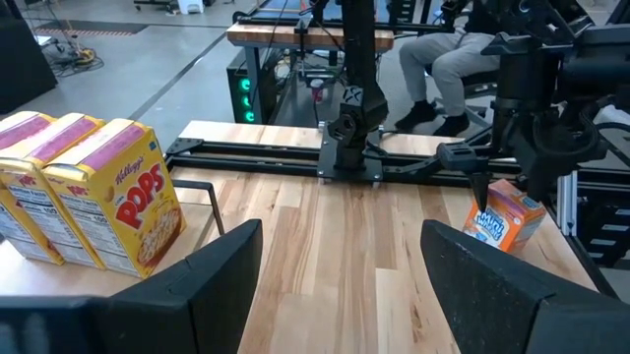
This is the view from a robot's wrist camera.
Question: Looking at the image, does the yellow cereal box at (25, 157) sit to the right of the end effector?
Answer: no

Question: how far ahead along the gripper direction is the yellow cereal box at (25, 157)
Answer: 120 millimetres

